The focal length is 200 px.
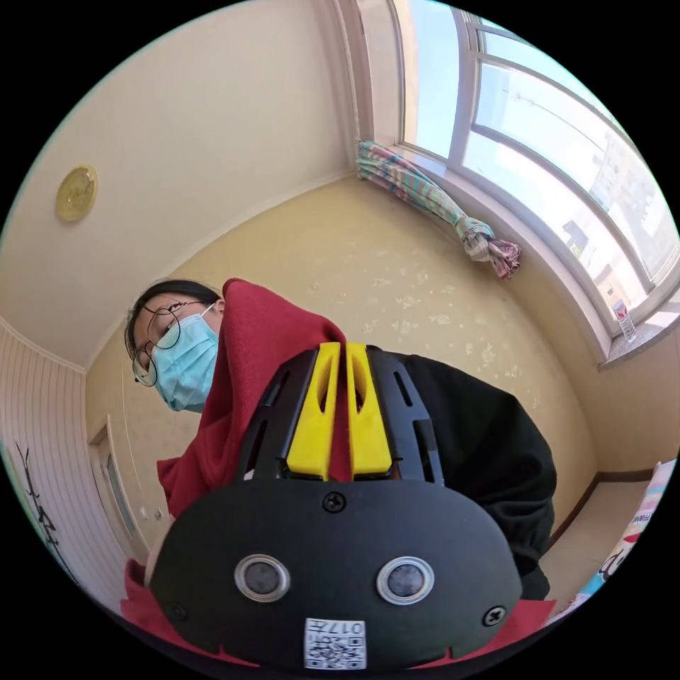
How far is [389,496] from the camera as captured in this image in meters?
0.047

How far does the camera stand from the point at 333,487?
5.0 cm

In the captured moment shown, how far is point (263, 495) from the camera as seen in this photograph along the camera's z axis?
0.152 ft

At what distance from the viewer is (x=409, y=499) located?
0.046m

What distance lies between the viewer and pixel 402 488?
4.9 centimetres

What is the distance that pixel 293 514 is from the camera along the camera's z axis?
0.139 feet

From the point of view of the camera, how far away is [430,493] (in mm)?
47

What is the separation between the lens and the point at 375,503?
0.149 feet

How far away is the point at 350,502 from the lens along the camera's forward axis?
4.6cm
